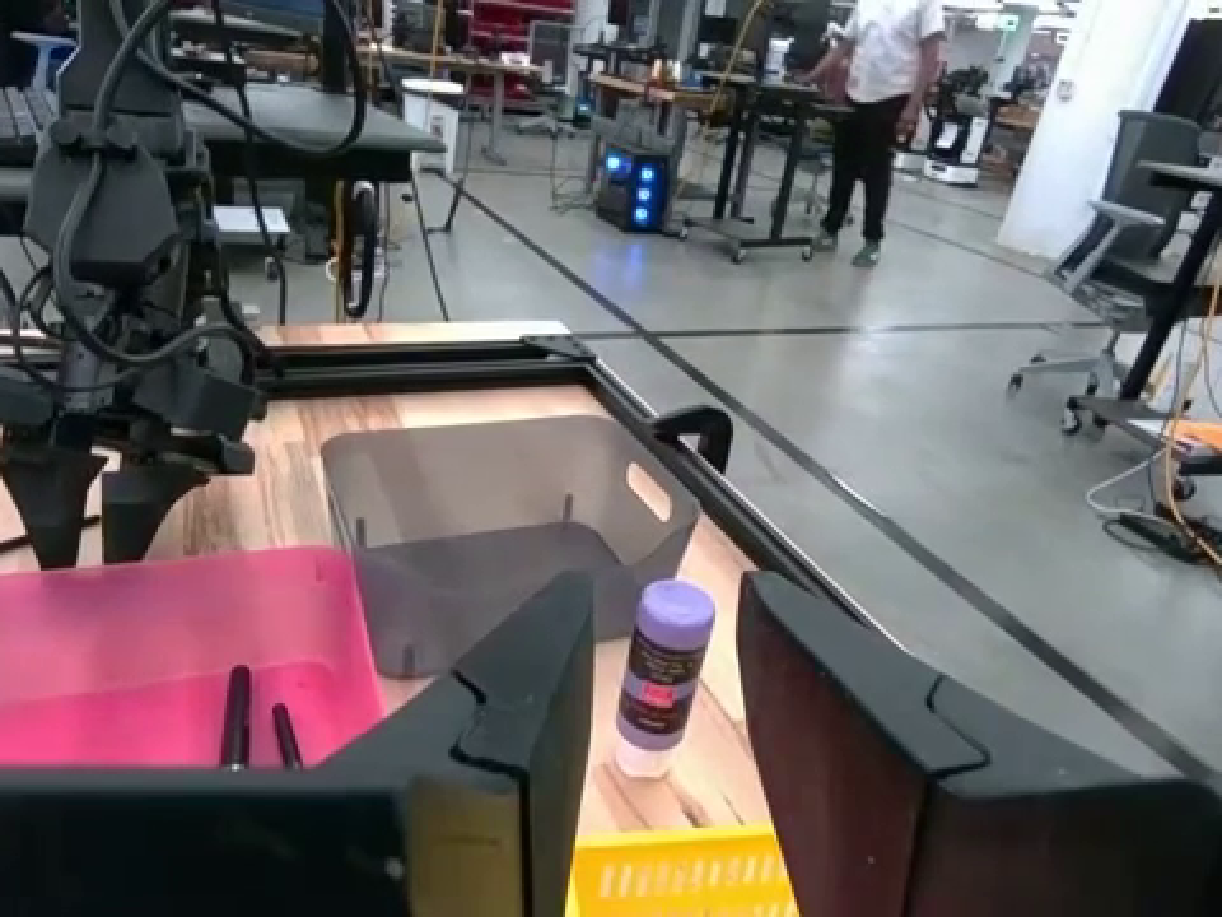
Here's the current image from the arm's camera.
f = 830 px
Tell me the coordinates of the purple bottle in the camera's frame of reference, where the axes are x right, y down, z forward, in inches. 1.5, 2.5, 14.1
